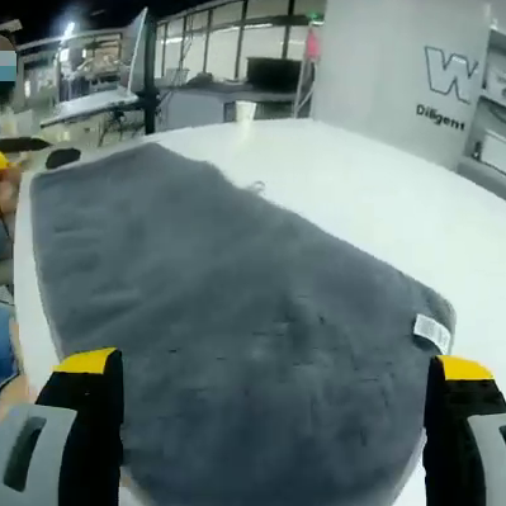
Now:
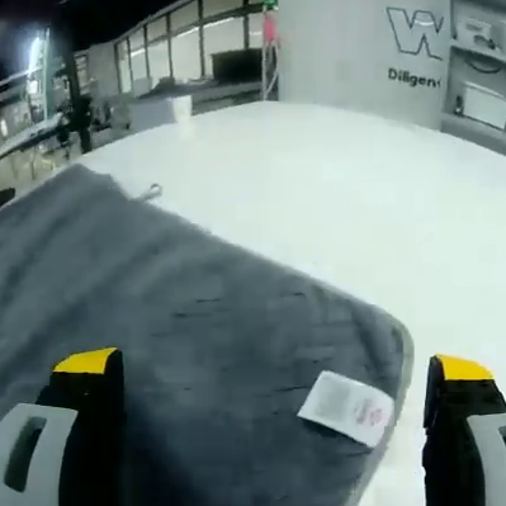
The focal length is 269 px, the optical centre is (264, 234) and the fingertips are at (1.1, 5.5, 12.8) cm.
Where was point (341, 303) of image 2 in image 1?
[417, 284]
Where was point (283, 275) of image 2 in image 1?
[377, 263]
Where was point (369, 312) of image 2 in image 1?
[434, 293]
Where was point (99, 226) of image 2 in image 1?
[216, 206]
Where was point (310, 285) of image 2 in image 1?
[396, 271]
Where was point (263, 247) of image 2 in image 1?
[356, 243]
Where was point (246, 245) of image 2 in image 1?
[346, 239]
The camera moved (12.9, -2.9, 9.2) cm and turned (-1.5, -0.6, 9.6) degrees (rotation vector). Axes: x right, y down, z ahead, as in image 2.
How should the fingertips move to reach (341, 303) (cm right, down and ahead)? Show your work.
Match in image 1: (417, 284)
Lens distortion: too large to triangulate
Depth ≈ 18.2 cm
Right of the camera ≈ 5.5 cm
Down from the camera ≈ 4.9 cm
From the fingertips = (right, down, depth) - fingertips = (5.5, 4.9, 18.2) - (1.1, 5.5, 12.8) = (4.4, -0.6, 5.4) cm
Would closing now pinch that exact spot? no
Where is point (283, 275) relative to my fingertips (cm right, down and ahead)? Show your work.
Match in image 1: (377, 263)
Lens distortion: too large to triangulate
Depth ≈ 20.8 cm
Right of the camera = (x - centre x) · depth / focal length = (283 - 264) · 20.8 / 269 = 1.5 cm
Down from the camera = (y - centre y) · depth / focal length = (275 - 234) · 20.8 / 269 = 3.2 cm
From the fingertips = (right, down, depth) - fingertips = (1.5, 3.2, 20.8) - (1.1, 5.5, 12.8) = (0.4, -2.3, 8.0) cm
Would closing now pinch that exact spot? no
